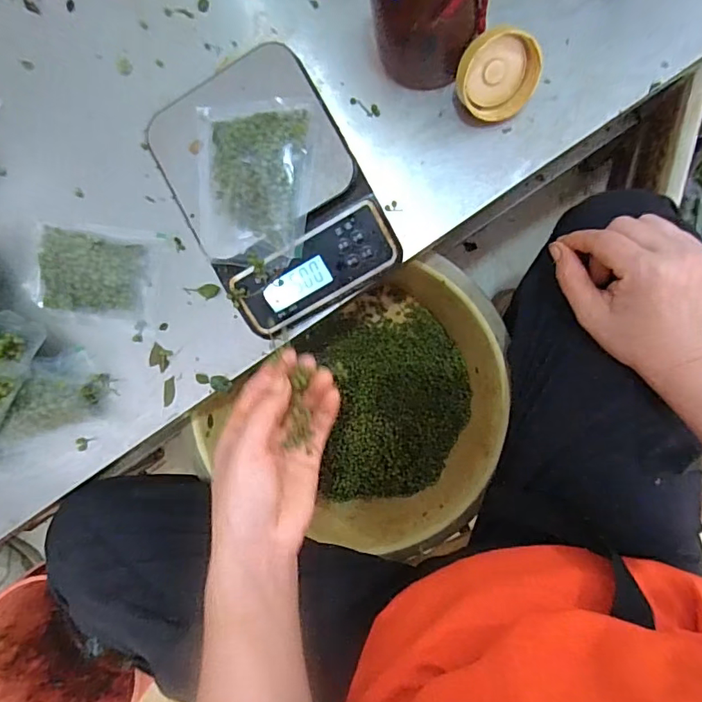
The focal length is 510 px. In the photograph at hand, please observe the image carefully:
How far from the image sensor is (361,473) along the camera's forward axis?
0.642 metres

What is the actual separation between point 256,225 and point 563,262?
0.796ft

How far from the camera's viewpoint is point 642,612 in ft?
1.132

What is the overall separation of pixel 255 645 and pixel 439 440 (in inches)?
14.48

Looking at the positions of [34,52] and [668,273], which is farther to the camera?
[34,52]

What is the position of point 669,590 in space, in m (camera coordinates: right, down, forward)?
(0.237, 0.178, 0.376)

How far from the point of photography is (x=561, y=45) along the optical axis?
17.22 inches

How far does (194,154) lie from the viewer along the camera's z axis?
1.417 ft

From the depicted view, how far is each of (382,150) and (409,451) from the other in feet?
1.187

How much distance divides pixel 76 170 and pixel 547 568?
565 mm

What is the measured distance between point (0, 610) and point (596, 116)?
970 millimetres

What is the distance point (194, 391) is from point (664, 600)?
42.0 cm

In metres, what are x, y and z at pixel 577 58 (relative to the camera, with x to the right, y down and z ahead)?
(0.196, -0.253, 0.439)

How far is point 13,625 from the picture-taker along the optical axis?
0.768m

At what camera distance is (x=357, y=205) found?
42.9 centimetres

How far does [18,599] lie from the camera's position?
767 mm

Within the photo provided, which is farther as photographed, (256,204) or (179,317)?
(179,317)

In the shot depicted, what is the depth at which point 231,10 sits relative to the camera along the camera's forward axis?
1.594 ft

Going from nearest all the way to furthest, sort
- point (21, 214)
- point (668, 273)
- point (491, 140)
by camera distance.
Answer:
point (668, 273) < point (491, 140) < point (21, 214)

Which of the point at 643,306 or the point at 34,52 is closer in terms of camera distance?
the point at 643,306

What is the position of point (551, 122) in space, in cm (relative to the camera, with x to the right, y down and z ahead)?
(17.3, -19.7, 43.7)

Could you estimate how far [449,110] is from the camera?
453 mm

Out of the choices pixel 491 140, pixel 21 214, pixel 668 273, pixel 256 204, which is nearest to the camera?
pixel 668 273
